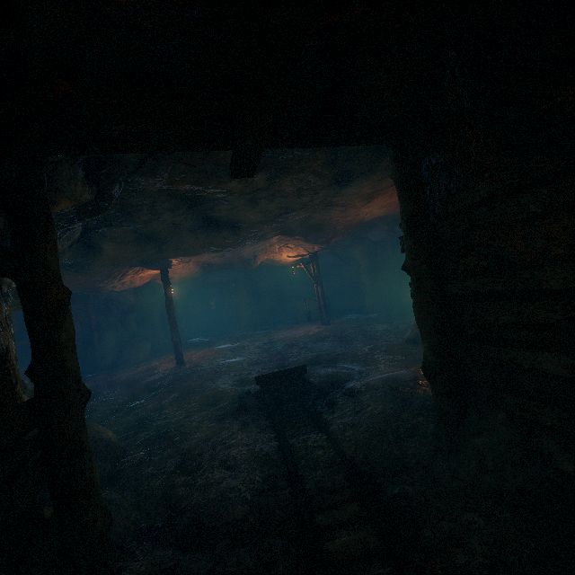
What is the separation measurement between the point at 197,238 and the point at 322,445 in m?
7.03

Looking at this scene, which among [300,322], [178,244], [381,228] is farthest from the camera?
[300,322]

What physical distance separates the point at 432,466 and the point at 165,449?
15.0ft

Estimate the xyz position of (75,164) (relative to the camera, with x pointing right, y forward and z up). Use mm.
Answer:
(-3017, 4082, 1741)

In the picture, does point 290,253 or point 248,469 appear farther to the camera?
point 290,253

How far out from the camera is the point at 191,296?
33.4m

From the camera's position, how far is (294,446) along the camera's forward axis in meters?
4.63

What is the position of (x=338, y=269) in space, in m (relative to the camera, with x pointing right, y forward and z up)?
(4.26, 24.14, 1.55)

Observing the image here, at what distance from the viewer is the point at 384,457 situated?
155 inches

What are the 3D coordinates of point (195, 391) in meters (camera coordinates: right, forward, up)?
(-2.88, 8.99, -3.25)

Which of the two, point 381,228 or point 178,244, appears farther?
point 381,228

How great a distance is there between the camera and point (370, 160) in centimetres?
633

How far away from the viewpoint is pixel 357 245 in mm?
19734

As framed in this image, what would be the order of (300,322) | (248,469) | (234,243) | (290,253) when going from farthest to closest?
(300,322), (290,253), (234,243), (248,469)

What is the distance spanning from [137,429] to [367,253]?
659 inches

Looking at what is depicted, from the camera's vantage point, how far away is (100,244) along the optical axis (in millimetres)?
8031

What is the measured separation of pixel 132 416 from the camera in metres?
7.70

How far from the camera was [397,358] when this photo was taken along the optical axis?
847 cm

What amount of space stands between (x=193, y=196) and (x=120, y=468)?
5.41 meters

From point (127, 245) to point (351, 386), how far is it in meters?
7.30

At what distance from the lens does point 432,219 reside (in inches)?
158

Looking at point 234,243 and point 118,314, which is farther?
point 118,314

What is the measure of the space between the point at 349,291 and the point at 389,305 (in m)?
4.83
